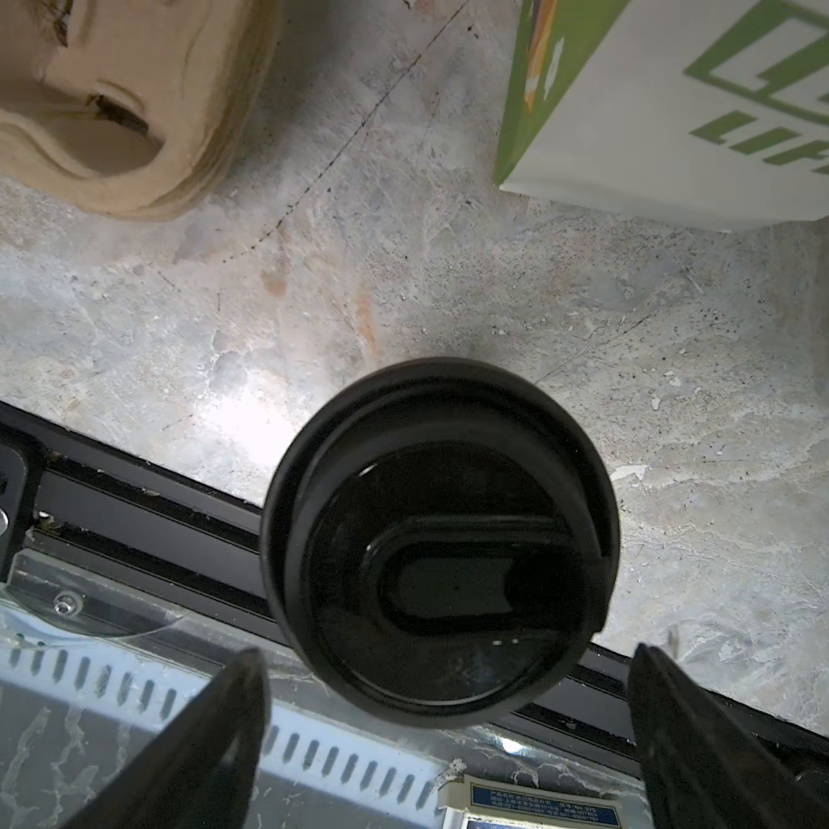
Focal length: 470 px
From the wrist camera view, how far is the black lid at (x=439, y=513) from the fingertips, in cm? Roughly is fine.
Answer: 3
Find the offset of the brown cup carrier from the fingertip point, expressed in the gripper frame. Give it in cm. Roughly is fine. Count right and up and forward as positive.
Answer: (-13, 11, 14)
